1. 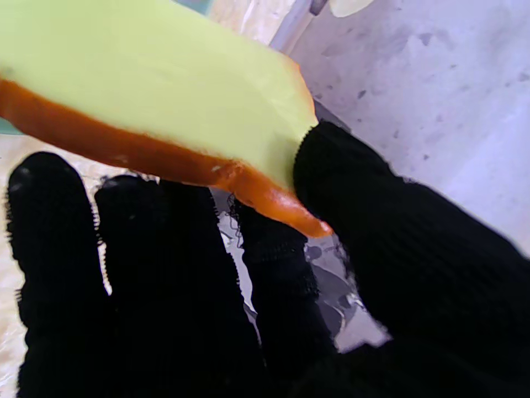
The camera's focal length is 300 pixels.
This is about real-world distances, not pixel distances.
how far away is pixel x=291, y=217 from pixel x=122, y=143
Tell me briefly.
Best guess: 0.052 m.
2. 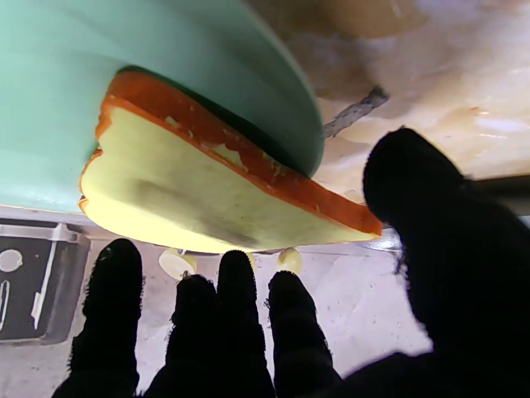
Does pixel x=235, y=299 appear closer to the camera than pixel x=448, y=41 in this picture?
no
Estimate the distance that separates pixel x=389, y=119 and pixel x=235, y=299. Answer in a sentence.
I get 0.089 m.
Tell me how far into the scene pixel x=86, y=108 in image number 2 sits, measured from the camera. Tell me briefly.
Close to 0.089 m.
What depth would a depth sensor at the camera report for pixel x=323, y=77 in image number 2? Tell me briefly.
0.090 m from the camera.
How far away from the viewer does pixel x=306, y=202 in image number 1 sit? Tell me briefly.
Estimated at 0.082 m.
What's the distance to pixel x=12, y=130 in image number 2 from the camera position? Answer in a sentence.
The camera is 0.099 m from pixel x=12, y=130 in image number 2.
